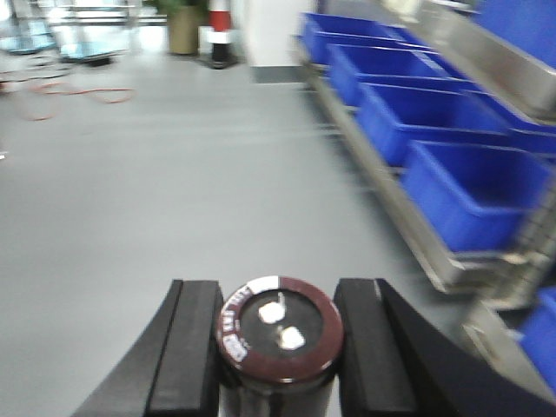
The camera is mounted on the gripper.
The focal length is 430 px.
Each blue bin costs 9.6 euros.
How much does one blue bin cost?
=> One blue bin costs 9.6 euros.
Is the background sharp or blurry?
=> Blurry
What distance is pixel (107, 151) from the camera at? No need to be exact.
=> 2.0 m
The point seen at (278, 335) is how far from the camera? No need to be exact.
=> 0.1 m
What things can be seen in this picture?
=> There are two dark gripper fingers, a dark round-topped object, a grey surface, blue bins in a metal frame and a thin red cable.
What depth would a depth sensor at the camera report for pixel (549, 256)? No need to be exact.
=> 1.1 m
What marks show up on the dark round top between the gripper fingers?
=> Bright white glints
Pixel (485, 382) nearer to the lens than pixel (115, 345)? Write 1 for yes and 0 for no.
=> 1
